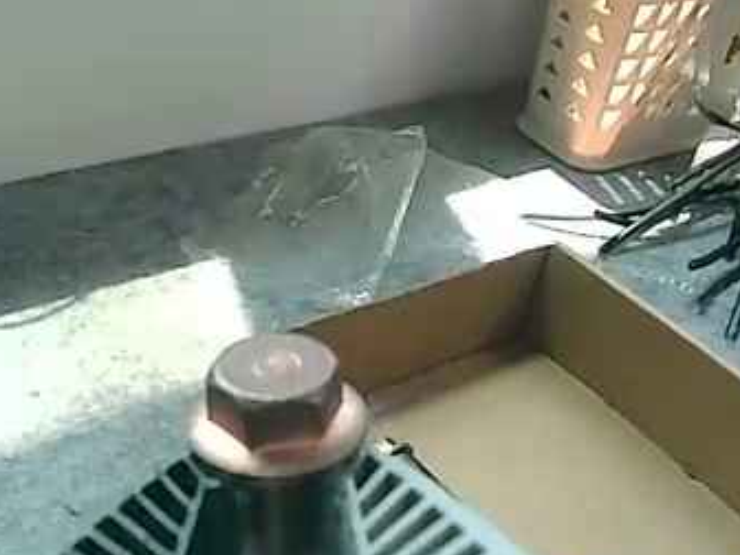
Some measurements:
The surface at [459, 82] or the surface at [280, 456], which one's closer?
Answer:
The surface at [280, 456].
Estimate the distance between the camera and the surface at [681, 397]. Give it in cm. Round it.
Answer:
39 centimetres.
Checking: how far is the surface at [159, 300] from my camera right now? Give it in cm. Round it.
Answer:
44 centimetres.
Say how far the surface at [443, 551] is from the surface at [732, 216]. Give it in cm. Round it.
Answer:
52 centimetres.
